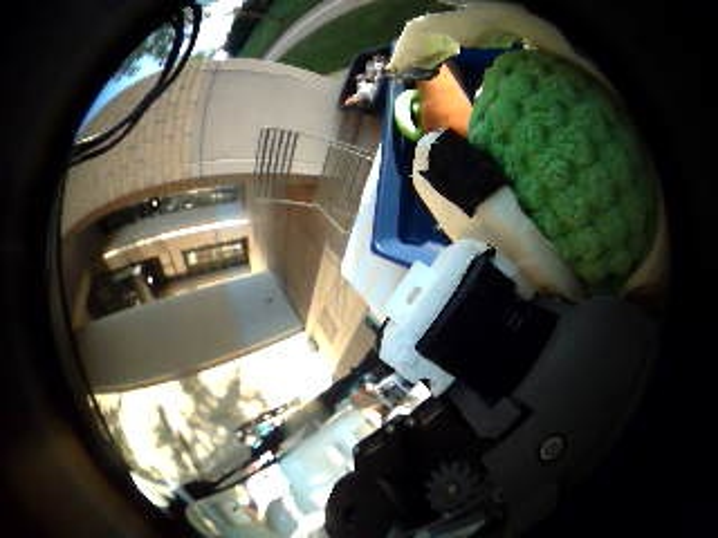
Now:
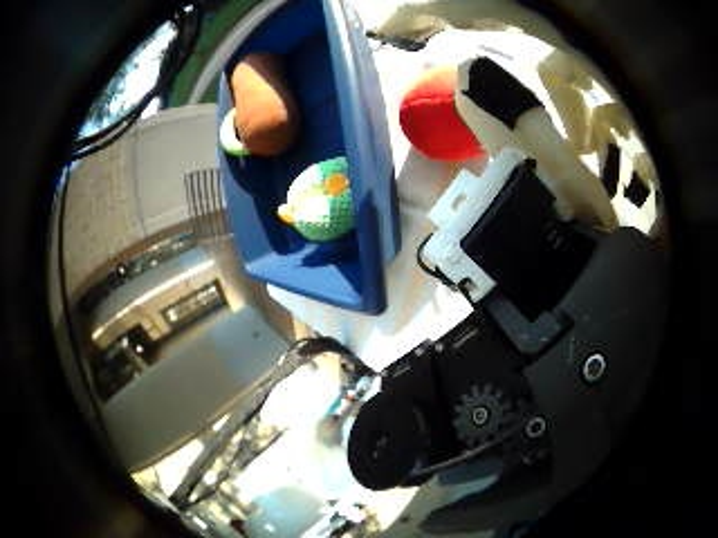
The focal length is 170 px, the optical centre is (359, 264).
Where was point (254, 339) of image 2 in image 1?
[266, 304]
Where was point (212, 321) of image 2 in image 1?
[229, 275]
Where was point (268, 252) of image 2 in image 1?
[392, 236]
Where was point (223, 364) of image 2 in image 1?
[228, 318]
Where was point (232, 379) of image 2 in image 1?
[232, 335]
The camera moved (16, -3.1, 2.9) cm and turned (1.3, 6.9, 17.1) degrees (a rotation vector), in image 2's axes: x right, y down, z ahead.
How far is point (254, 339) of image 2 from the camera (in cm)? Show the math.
Same point in image 1: (266, 304)
Lens distortion: too large to triangulate
Depth by eye ≈ 306.0 cm
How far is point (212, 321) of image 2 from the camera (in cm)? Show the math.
Same point in image 1: (229, 275)
Lens distortion: too large to triangulate
Depth by eye ≈ 298.5 cm
